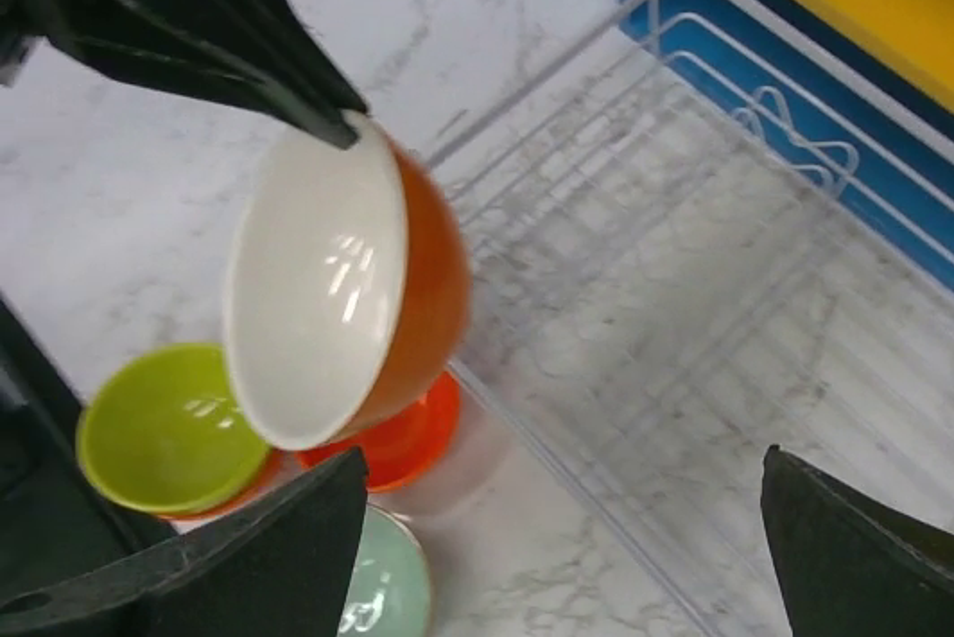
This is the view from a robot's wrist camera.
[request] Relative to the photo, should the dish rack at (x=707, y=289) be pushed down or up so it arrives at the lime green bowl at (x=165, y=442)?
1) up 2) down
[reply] 2
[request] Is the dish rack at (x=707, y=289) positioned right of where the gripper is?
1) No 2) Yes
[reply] 2
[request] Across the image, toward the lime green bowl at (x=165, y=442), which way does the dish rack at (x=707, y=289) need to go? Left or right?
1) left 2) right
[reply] 1
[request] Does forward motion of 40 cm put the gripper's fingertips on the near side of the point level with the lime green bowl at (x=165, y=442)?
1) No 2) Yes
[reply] 1
